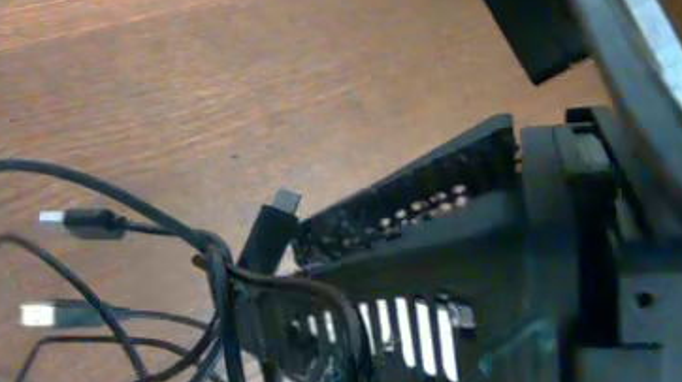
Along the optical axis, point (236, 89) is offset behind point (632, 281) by 35.6 centimetres.
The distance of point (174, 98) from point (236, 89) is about 4.7 centimetres.
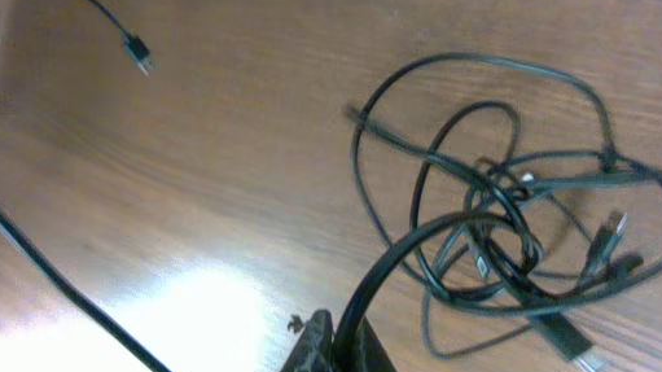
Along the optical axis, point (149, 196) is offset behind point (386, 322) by 15.0 centimetres.
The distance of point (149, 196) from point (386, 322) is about 33.2 centimetres.
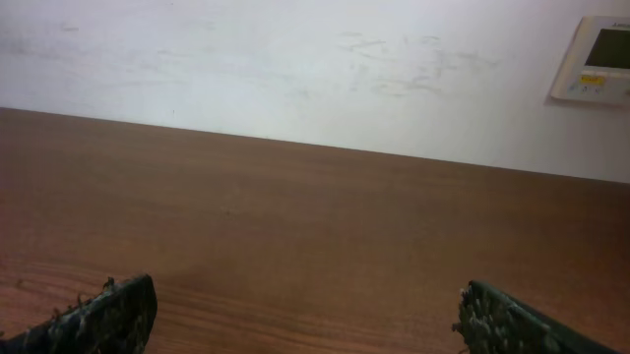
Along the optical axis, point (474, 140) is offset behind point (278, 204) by 14.9 centimetres.
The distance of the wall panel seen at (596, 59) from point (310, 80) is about 45.4 centimetres.
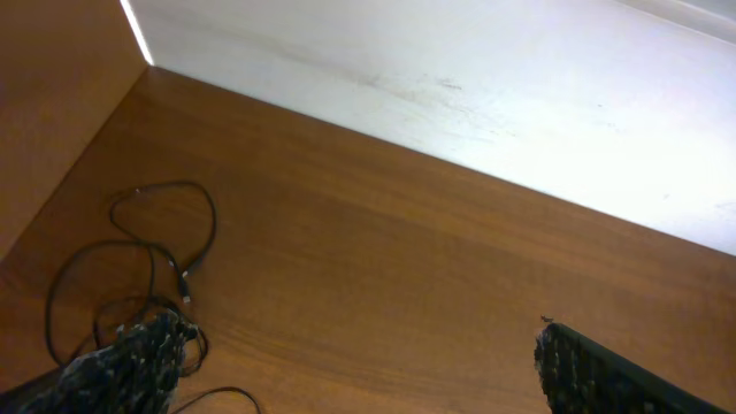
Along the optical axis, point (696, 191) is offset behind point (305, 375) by 12.7 centimetres.
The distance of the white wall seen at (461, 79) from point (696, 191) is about 46.4 centimetres.
